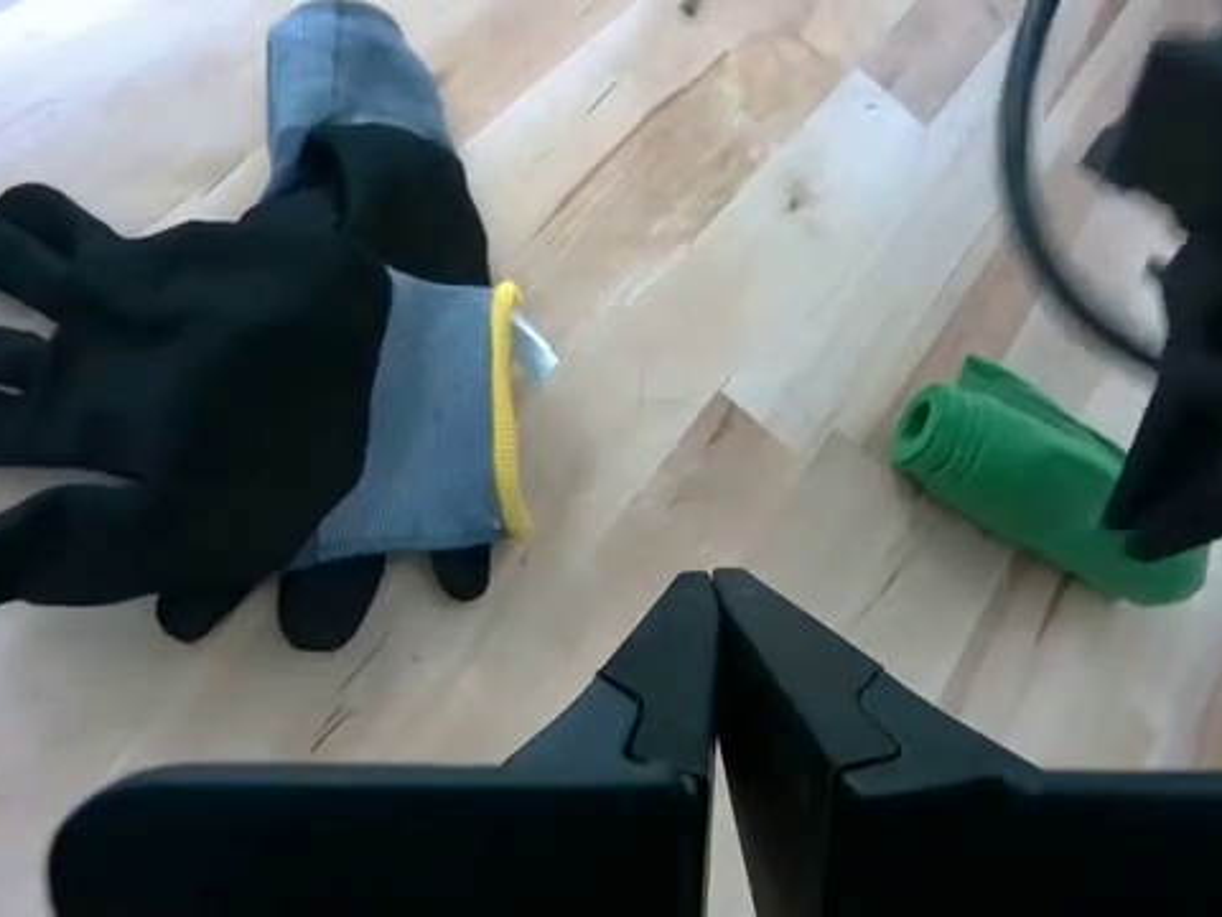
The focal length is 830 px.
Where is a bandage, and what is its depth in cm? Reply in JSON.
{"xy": [1045, 485], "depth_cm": 29.9}
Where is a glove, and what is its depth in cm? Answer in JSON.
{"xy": [204, 419], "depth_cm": 20.2}
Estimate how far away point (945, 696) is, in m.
0.295
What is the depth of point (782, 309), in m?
0.324
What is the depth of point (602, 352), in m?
0.295
